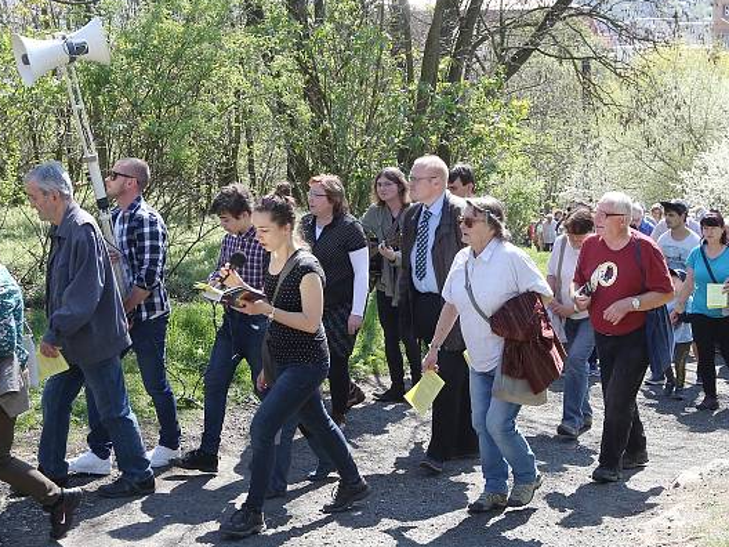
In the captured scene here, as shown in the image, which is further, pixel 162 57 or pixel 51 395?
pixel 162 57

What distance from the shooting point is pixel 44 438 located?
6.84 m

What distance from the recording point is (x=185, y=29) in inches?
453

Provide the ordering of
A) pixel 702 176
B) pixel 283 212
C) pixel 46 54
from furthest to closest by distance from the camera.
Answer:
pixel 702 176 → pixel 46 54 → pixel 283 212

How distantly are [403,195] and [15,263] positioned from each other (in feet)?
16.3

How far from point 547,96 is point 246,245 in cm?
3455

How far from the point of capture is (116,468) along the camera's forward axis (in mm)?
7543

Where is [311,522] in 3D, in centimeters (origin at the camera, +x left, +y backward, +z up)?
(31, -652, -144)

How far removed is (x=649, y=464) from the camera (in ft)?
26.0

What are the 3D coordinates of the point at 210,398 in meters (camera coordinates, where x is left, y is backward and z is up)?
(1.00, -7.36, -0.81)

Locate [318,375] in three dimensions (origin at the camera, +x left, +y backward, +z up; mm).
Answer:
(254, -6189, -558)

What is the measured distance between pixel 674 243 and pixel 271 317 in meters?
5.61

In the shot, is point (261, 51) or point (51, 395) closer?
point (51, 395)

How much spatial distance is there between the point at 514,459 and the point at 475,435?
1390 mm

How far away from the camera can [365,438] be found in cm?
855

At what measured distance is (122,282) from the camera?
22.4 feet

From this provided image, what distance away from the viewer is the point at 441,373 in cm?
762

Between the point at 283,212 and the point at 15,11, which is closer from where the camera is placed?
the point at 283,212

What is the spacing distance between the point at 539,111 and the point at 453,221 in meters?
27.8

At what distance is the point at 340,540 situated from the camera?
6.21 metres

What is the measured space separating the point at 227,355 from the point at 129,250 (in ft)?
3.14

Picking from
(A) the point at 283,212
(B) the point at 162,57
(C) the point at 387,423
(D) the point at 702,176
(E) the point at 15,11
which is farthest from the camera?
(D) the point at 702,176

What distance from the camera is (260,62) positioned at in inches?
512
